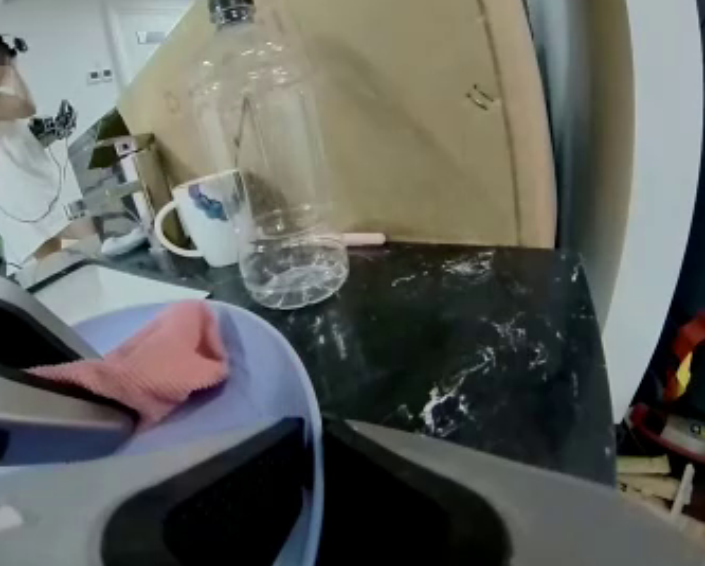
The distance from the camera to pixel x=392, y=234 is 30.1 cm.
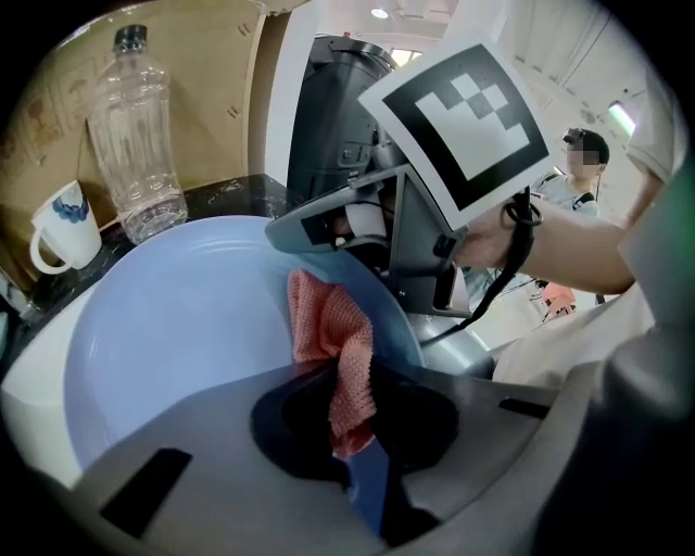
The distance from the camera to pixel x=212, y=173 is 20.5 cm.
